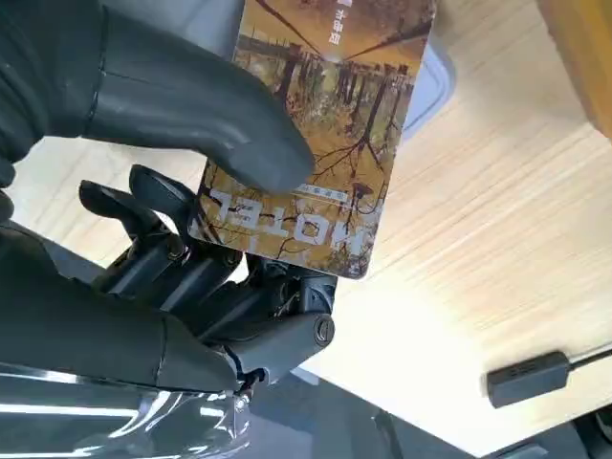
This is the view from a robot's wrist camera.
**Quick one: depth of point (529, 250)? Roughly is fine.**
25 cm

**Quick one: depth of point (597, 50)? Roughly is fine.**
14 cm

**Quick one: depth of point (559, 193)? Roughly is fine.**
22 cm

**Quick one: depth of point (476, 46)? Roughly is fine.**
16 cm

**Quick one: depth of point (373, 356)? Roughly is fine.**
31 cm

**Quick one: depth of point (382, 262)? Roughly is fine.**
24 cm

